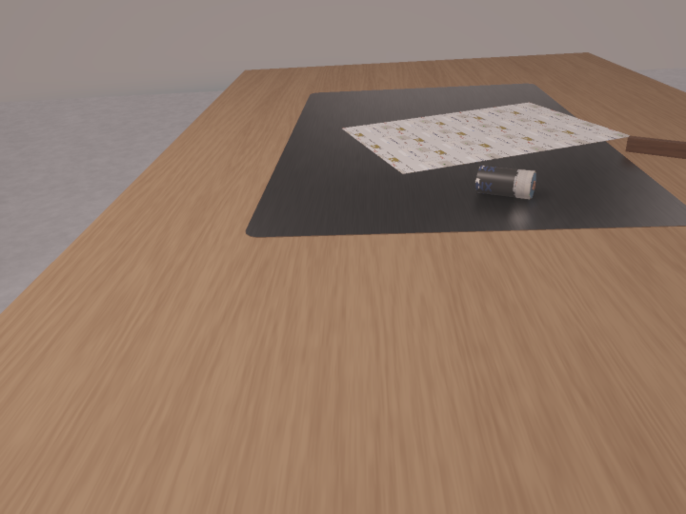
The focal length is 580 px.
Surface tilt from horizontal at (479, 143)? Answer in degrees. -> 0°
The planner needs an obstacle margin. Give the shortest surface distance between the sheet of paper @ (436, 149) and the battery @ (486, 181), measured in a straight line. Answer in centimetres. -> 7.3 cm
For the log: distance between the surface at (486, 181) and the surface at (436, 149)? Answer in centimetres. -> 16.0 cm
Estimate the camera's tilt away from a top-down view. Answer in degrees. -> 63°
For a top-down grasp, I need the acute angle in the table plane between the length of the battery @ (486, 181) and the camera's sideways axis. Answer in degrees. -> 28°
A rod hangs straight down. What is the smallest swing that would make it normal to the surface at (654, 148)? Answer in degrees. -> 90°
